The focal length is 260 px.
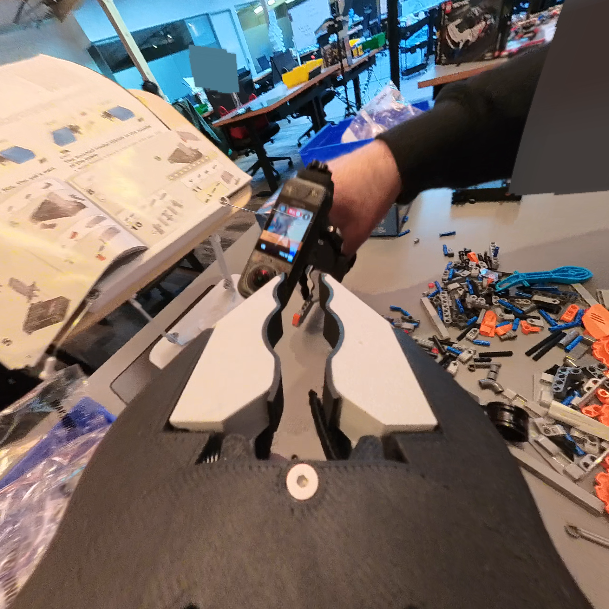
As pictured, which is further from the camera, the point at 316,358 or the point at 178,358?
the point at 316,358

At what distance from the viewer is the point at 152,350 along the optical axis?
0.453 m

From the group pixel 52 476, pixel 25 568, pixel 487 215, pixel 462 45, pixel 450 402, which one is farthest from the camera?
pixel 462 45

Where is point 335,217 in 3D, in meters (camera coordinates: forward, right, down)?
(0.261, 0.032, -0.089)

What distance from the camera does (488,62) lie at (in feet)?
4.199

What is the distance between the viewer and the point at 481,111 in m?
0.223

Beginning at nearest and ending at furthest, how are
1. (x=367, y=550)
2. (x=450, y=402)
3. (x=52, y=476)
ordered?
(x=367, y=550) → (x=450, y=402) → (x=52, y=476)

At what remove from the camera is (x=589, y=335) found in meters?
0.262

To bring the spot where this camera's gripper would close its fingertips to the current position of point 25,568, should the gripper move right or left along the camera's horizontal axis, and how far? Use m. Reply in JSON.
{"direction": "left", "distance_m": 0.193}

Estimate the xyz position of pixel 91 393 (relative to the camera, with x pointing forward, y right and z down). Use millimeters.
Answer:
(428, -357, 149)

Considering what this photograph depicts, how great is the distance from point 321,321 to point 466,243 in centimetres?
26.3

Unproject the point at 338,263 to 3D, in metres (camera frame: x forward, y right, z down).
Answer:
(0.262, 0.035, -0.042)

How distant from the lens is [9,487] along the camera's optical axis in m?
0.216

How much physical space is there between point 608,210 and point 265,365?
552 mm

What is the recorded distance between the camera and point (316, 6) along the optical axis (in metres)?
4.607

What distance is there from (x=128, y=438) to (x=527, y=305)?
0.390m

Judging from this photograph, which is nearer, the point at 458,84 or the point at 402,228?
the point at 458,84

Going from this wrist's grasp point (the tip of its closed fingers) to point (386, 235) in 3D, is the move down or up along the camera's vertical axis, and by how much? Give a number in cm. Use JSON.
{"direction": "up", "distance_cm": 11.2}

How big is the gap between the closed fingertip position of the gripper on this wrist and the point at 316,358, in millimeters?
212

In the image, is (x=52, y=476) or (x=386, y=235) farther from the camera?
(x=386, y=235)

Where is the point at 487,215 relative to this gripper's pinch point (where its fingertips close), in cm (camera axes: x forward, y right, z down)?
(28.3, 31.1, -13.5)

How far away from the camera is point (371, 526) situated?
0.043m

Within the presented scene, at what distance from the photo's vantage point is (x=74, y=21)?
457.2 centimetres

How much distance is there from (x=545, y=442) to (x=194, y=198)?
1.482 feet

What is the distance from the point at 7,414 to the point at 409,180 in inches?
16.66

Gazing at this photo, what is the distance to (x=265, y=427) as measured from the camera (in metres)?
0.074

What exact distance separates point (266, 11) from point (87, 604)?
764.2 cm
